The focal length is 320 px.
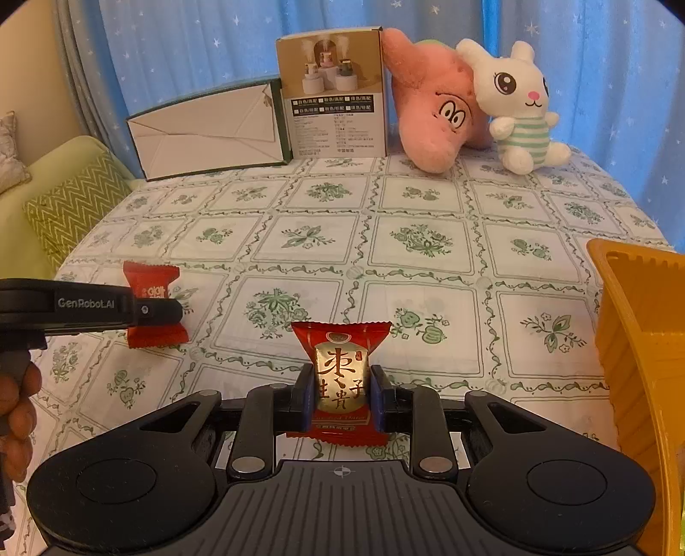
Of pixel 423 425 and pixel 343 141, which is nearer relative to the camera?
pixel 423 425

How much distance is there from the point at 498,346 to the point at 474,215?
0.154m

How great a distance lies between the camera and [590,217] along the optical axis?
28.3cm

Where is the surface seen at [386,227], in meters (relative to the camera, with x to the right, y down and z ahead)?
(0.042, -0.064, 0.290)

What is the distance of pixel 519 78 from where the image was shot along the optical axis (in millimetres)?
278

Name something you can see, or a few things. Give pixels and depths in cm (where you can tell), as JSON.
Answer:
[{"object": "zigzag cushion", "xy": [72, 205], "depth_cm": 78.5}, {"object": "round table", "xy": [424, 240], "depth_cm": 27.1}, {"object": "orange basket", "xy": [643, 363]}, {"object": "pink plush", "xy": [433, 107], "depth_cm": 34.6}, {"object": "printed carton", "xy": [335, 94], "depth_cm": 35.9}, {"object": "white rabbit plush", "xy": [519, 107], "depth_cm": 29.8}]

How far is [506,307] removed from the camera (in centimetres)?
21.3

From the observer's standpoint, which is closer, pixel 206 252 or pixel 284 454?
pixel 284 454

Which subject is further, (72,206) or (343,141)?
(72,206)

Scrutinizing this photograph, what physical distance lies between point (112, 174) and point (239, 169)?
34.98 inches

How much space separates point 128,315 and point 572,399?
262 millimetres

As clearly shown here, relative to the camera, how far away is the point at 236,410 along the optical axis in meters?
0.083

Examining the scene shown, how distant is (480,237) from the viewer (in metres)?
0.269

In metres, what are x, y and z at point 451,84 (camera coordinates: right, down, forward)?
(0.143, -0.275, 0.333)

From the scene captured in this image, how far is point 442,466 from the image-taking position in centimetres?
5.6

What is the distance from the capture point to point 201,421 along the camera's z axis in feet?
0.232

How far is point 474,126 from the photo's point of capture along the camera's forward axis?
36.8cm

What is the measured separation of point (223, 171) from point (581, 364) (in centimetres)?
49.9
